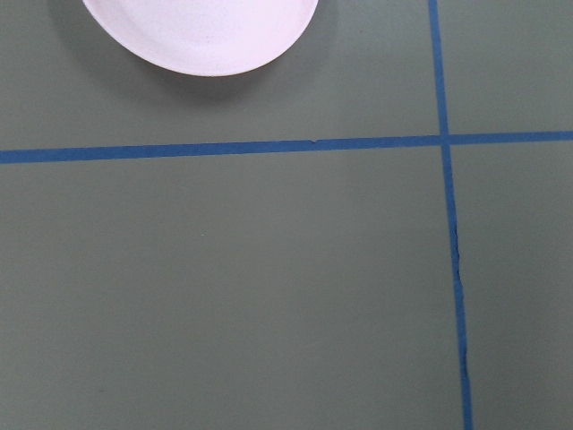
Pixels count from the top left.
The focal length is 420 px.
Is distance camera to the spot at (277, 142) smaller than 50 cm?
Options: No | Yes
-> Yes
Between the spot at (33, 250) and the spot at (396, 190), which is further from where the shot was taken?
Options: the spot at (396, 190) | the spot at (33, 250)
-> the spot at (396, 190)
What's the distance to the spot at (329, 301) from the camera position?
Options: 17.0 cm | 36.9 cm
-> 36.9 cm
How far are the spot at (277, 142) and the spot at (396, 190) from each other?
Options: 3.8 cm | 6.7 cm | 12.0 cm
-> 12.0 cm
